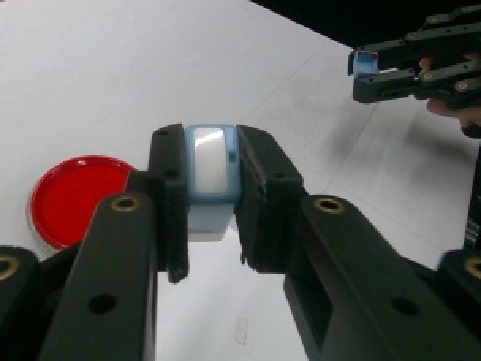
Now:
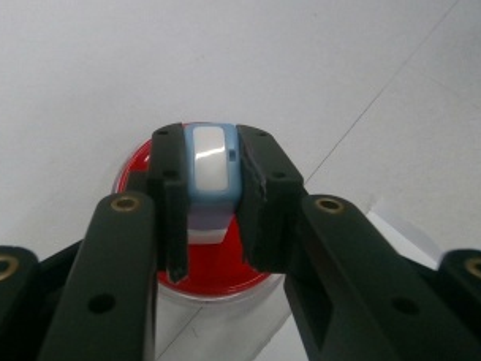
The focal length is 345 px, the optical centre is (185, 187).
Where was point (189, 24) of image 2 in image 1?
[95, 100]
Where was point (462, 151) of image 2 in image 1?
hidden
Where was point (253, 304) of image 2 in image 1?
hidden
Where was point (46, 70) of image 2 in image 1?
out of view
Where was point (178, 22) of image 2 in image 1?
[88, 99]
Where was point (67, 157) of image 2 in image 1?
[0, 179]
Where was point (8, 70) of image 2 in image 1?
out of view
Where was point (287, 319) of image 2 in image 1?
hidden
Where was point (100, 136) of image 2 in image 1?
[25, 167]
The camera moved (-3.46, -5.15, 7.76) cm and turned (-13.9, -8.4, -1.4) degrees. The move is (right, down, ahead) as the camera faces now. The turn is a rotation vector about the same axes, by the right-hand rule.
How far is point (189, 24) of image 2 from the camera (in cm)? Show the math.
Match in image 1: (95, 100)
Lens distortion: small
With the camera's turn undone = (95, 100) rotated by (13.9, 8.4, 1.4) degrees = (145, 5)
Parallax in x = 145 - 189 = -44 px
Pixels from centre = 145 - 185 = -40 px
Depth = (focal length · move right - pixels from centre · move ahead) / parallax = (345 · (-3.46) - (-40) · 7.76) / (-44) = (-1193.7 - (-310.4)) / (-44) = -883.3 / (-44) = 20.1 cm
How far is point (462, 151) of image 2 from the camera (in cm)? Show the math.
Match in image 1: hidden, so can't triangulate
Depth by eye ≈ 17.5 cm
